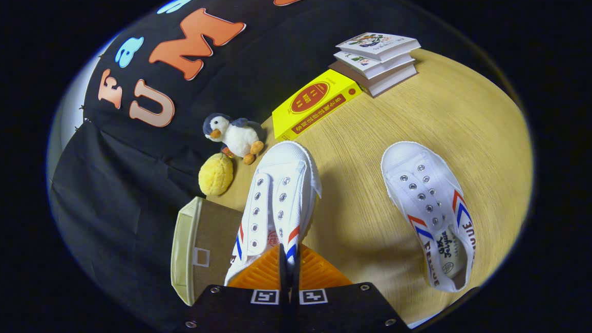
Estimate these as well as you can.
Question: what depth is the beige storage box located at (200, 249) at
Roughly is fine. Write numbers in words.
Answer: nine inches

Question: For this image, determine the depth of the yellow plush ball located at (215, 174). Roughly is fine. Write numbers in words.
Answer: twenty-one inches

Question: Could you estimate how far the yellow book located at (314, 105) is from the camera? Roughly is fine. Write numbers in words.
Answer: sixteen inches

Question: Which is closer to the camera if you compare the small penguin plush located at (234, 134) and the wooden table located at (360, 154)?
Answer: the wooden table

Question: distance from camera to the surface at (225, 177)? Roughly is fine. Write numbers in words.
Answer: twenty-two inches

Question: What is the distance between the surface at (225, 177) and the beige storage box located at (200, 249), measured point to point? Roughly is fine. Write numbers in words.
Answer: fourteen inches

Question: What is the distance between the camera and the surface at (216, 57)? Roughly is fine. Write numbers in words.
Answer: eighteen inches

